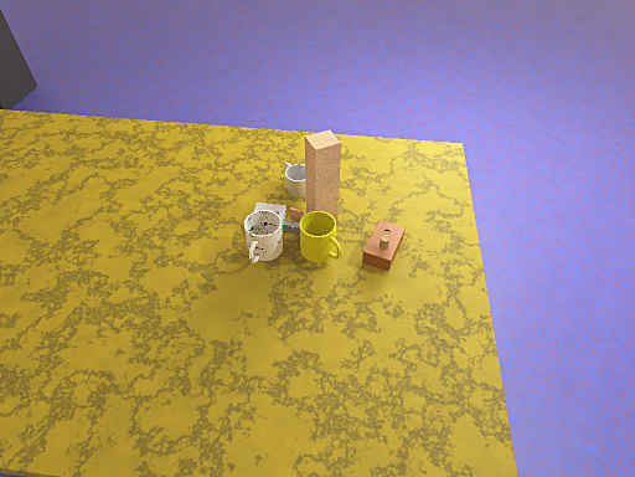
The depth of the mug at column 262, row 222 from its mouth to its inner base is 8.4 cm.
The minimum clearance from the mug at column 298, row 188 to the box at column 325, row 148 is 5.7 cm.
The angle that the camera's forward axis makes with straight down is 43°.
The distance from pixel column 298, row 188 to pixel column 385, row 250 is 30.0 cm.
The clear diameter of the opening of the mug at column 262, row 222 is 7.9 cm.
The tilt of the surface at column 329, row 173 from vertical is 0°.
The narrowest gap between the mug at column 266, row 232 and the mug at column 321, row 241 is 4.1 cm.
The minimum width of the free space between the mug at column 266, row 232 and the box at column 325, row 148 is 9.5 cm.
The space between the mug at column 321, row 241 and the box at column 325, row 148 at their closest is 2.8 cm.
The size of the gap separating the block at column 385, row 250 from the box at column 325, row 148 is 10.7 cm.
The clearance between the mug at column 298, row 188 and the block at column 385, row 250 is 21.9 cm.
